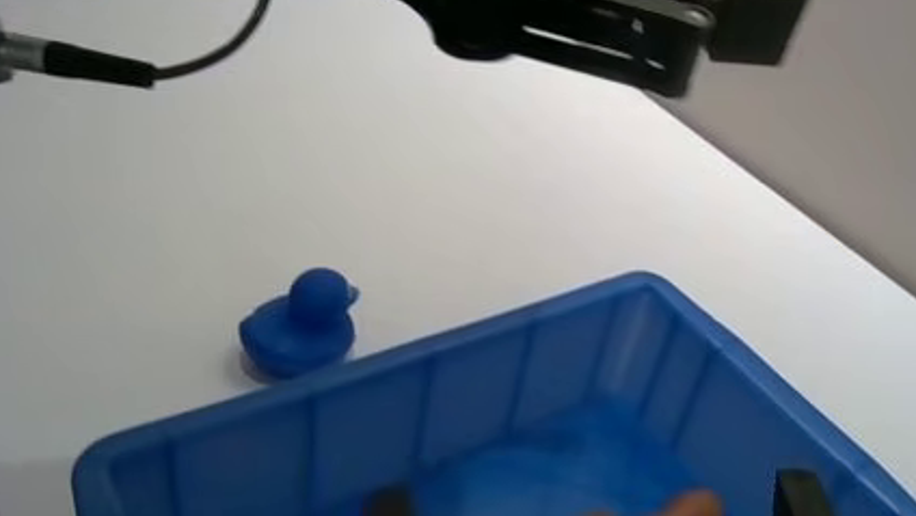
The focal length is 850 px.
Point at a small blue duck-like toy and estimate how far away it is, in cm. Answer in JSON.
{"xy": [299, 331], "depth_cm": 37.8}
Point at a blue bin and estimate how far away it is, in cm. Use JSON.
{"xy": [601, 396], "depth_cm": 40.9}
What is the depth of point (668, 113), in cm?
67.7
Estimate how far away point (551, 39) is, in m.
0.172
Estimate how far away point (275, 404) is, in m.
0.280
